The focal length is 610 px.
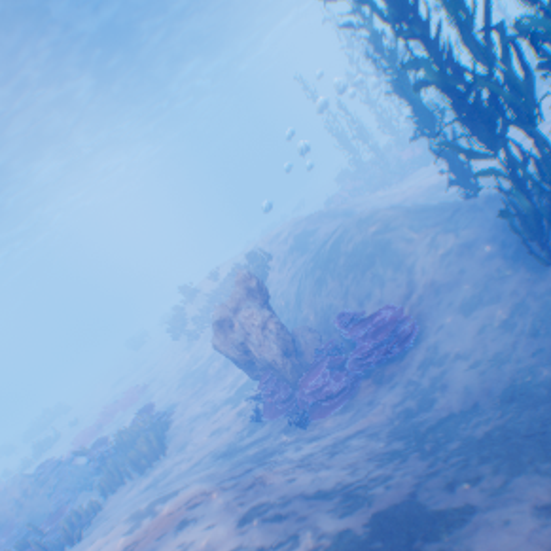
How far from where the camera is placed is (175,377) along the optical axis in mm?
25612

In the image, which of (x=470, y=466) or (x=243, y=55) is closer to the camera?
(x=470, y=466)

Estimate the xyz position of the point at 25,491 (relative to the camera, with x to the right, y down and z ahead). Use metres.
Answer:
(-8.51, 7.44, 19.92)

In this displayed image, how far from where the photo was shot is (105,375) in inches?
1658

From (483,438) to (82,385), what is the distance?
4795 cm

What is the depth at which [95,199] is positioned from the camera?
66556 millimetres

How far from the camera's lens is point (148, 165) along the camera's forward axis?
73420mm

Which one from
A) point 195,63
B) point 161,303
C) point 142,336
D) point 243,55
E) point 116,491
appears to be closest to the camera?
point 116,491

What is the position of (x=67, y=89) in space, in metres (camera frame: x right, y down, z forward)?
(-9.70, -8.34, 30.09)

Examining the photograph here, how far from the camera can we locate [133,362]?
38570 millimetres

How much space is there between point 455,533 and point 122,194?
7735cm

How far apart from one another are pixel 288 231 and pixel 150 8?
43.8 feet

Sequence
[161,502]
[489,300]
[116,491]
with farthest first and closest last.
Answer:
[116,491] → [489,300] → [161,502]

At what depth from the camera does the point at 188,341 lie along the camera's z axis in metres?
28.5

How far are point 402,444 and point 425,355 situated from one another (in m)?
2.53

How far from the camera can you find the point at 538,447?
6.11 m

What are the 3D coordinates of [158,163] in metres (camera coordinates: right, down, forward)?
(-14.48, -13.09, 78.18)

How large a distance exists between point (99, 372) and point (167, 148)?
1244 inches

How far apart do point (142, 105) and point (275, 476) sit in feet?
131

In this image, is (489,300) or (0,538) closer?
(489,300)

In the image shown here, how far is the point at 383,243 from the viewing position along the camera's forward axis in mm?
13624

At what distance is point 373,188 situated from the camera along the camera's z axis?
1169 inches

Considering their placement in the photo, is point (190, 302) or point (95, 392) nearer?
point (190, 302)
